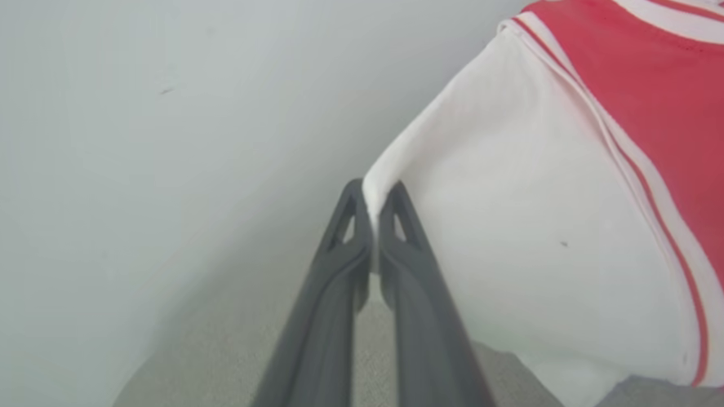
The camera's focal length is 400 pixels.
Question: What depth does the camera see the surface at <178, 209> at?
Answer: approx. 52.8 cm

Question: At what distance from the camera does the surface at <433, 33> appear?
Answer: approx. 47.3 cm

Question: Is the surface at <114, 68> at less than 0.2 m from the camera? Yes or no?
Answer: no

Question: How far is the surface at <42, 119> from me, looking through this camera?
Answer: approx. 39.6 cm

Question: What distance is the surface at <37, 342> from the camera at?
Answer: approx. 60.1 cm

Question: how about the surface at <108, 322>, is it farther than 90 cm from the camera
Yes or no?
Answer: no

